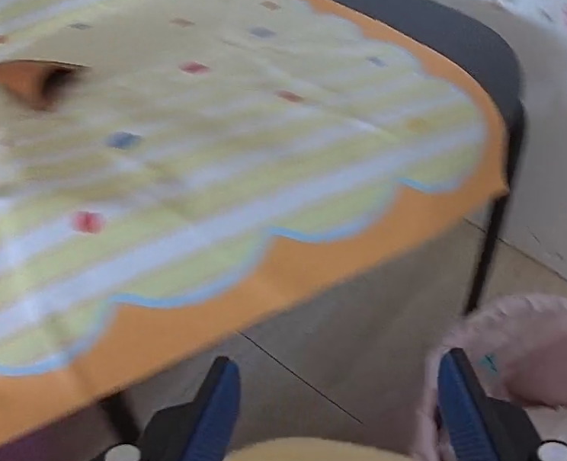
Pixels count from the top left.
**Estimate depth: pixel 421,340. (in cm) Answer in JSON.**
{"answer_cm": 68.6}

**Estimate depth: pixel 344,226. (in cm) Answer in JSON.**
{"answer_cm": 23.0}

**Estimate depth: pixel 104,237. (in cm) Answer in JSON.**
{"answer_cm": 19.4}

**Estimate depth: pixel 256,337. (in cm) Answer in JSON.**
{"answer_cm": 69.0}

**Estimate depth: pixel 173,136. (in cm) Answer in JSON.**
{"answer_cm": 24.2}

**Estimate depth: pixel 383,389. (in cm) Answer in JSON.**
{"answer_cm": 63.1}

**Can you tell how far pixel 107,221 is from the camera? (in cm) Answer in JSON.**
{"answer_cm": 19.7}

